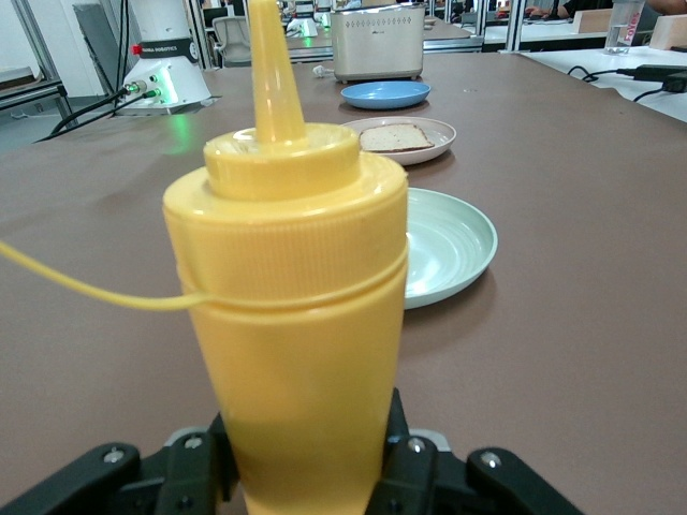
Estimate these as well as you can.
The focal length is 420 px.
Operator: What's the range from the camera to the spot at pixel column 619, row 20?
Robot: approx. 135 cm
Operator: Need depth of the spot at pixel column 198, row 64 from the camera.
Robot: approx. 102 cm
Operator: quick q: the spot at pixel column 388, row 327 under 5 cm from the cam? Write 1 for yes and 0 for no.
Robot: 0
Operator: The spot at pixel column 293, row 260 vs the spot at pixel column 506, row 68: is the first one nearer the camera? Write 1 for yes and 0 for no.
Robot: 1
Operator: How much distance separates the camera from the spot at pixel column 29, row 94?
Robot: approx. 157 cm
